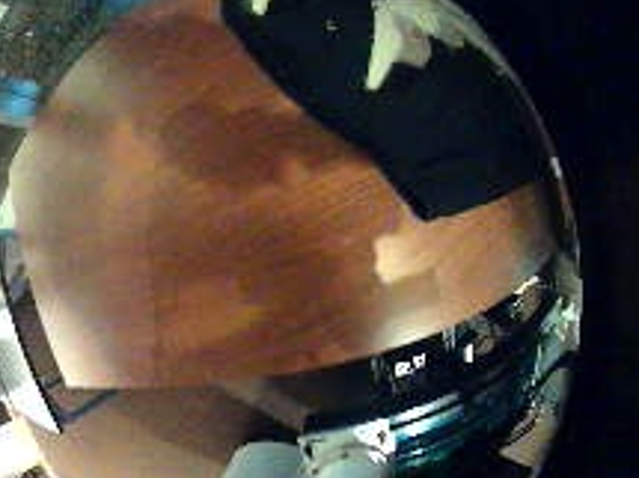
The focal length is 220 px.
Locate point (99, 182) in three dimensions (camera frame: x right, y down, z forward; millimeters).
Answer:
(-273, -100, 202)

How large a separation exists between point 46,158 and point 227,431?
148.4 centimetres

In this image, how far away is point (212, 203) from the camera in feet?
0.688

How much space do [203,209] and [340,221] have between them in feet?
0.431

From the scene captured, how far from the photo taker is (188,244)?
0.207 m

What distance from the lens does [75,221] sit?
197mm

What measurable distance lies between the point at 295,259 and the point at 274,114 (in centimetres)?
14.2

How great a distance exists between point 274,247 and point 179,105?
196mm

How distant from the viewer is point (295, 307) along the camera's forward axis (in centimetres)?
21.1

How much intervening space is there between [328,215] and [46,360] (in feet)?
9.606

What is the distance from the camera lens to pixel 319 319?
0.212 meters

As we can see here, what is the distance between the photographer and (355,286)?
21.5cm

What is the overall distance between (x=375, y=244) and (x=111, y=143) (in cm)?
33.5

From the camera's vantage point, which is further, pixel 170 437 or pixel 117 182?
pixel 170 437

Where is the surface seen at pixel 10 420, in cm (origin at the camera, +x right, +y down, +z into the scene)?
(-627.3, 413.5, 28.8)

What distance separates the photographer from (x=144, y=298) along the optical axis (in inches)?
7.92

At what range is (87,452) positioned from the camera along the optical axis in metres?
0.767

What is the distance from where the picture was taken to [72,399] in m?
0.805

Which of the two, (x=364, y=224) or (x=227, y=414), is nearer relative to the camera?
(x=364, y=224)

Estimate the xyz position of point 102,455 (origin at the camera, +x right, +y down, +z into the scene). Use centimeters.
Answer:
(-186.4, 229.4, 79.4)
